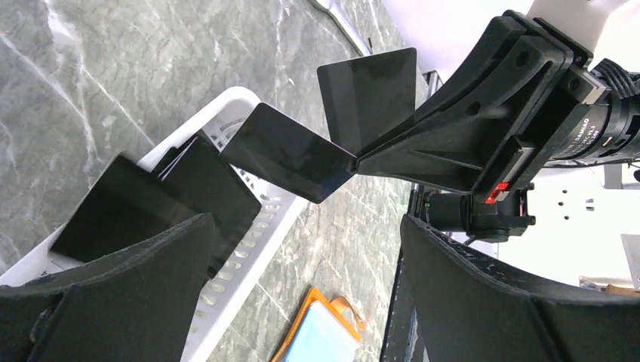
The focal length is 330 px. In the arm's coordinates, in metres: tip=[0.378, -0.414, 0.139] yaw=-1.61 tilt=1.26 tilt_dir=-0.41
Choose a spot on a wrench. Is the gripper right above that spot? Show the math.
Wrench: pixel (356, 41)
Where the gripper would land: (180, 229)
Offset right in the picture ≈ 0.201 m
Offset up in the picture ≈ 0.251 m
Picture right, in the arm's axes = (cos(yaw), sin(yaw)) = (cos(-1.61), sin(-1.61)) = (-0.039, -0.999)
Picture up, in the arm's axes = (-sin(yaw), cos(yaw)) = (0.999, -0.039)
Move = offset right × picture right + offset up × picture up = 0.201 × (-0.039, -0.999) + 0.251 × (0.999, -0.039) = (0.243, -0.211) m
Target = tip + move = (0.378, -0.414) + (0.243, -0.211) = (0.621, -0.625) m
Distance to move = √(0.243² + (-0.211)²) = 0.322 m
Lined up (within 0.02 m)? 0.322 ≥ 0.02, so no
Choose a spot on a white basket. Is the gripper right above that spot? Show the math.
White basket: pixel (47, 263)
Where the gripper would land: (180, 229)
Offset right in the picture ≈ -0.077 m
Offset up in the picture ≈ -0.020 m
Picture right, in the arm's axes = (cos(yaw), sin(yaw)) = (cos(-1.61), sin(-1.61)) = (-0.039, -0.999)
Picture up, in the arm's axes = (-sin(yaw), cos(yaw)) = (0.999, -0.039)
Move = offset right × picture right + offset up × picture up = -0.077 × (-0.039, -0.999) + (-0.020) × (0.999, -0.039) = (-0.017, 0.078) m
Target = tip + move = (0.378, -0.414) + (-0.017, 0.078) = (0.361, -0.336) m
Distance to move = √((-0.017)² + 0.078²) = 0.080 m
Lined up (within 0.02 m)? 0.080 ≥ 0.02, so no
